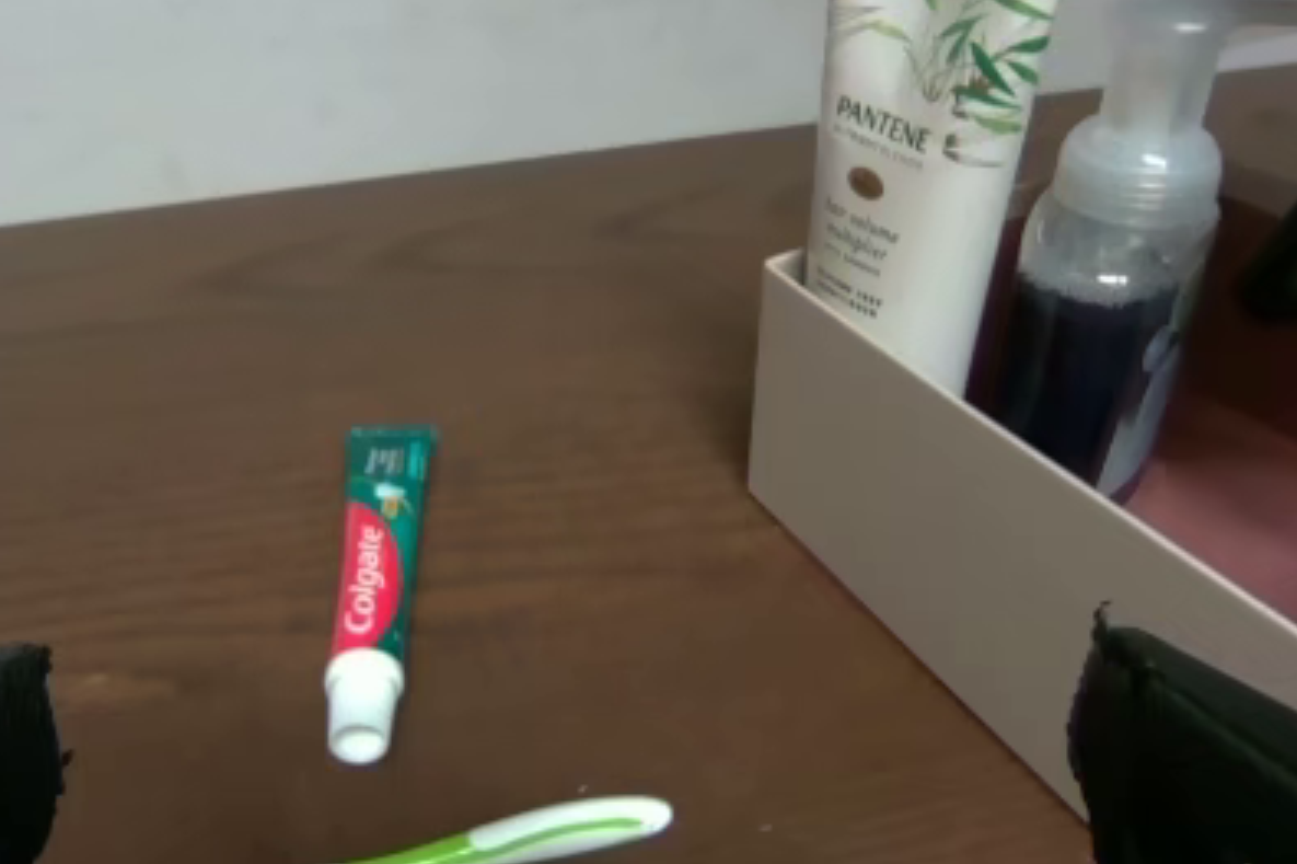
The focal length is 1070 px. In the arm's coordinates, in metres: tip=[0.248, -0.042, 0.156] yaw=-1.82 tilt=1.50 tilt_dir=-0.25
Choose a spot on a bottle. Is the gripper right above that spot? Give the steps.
Bottle: at (1131, 211)
Where the gripper would land: below the picture
Offset right in the picture ≈ 0.165 m
Offset up in the picture ≈ 0.208 m
Picture right, in the arm's axes = (cos(yaw), sin(yaw)) = (cos(-1.82), sin(-1.82)) = (-0.247, -0.969)
Picture up, in the arm's axes = (-sin(yaw), cos(yaw)) = (0.969, -0.247)
Move = offset right × picture right + offset up × picture up = 0.165 × (-0.247, -0.969) + 0.208 × (0.969, -0.247) = (0.161, -0.211) m
Target = tip + move = (0.248, -0.042) + (0.161, -0.211) = (0.409, -0.253) m
Distance to move = √(0.161² + (-0.211)²) = 0.265 m
Lined up (within 0.02 m)? 0.265 ≥ 0.02, so no
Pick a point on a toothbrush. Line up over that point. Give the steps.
Toothbrush: at (576, 826)
Where the gripper would land: below the picture
Offset right in the picture ≈ 0.005 m
Offset up in the picture ≈ 0.096 m
Picture right, in the arm's axes = (cos(yaw), sin(yaw)) = (cos(-1.82), sin(-1.82)) = (-0.247, -0.969)
Picture up, in the arm's axes = (-sin(yaw), cos(yaw)) = (0.969, -0.247)
Move = offset right × picture right + offset up × picture up = 0.005 × (-0.247, -0.969) + 0.096 × (0.969, -0.247) = (0.092, -0.029) m
Target = tip + move = (0.248, -0.042) + (0.092, -0.029) = (0.340, -0.071) m
Distance to move = √(0.092² + (-0.029)²) = 0.096 m
Lined up already (within 0.02 m)? 0.096 ≥ 0.02, so no
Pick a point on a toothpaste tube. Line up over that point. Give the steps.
Toothpaste tube: at (385, 448)
Where the gripper would land: below the picture
Offset right in the picture ≈ -0.060 m
Offset up in the picture ≈ 0.243 m
Picture right, in the arm's axes = (cos(yaw), sin(yaw)) = (cos(-1.82), sin(-1.82)) = (-0.247, -0.969)
Picture up, in the arm's axes = (-sin(yaw), cos(yaw)) = (0.969, -0.247)
Move = offset right × picture right + offset up × picture up = -0.060 × (-0.247, -0.969) + 0.243 × (0.969, -0.247) = (0.250, -0.002) m
Target = tip + move = (0.248, -0.042) + (0.250, -0.002) = (0.498, -0.044) m
Distance to move = √(0.250² + (-0.002)²) = 0.250 m
Lined up already (within 0.02 m)? 0.250 ≥ 0.02, so no
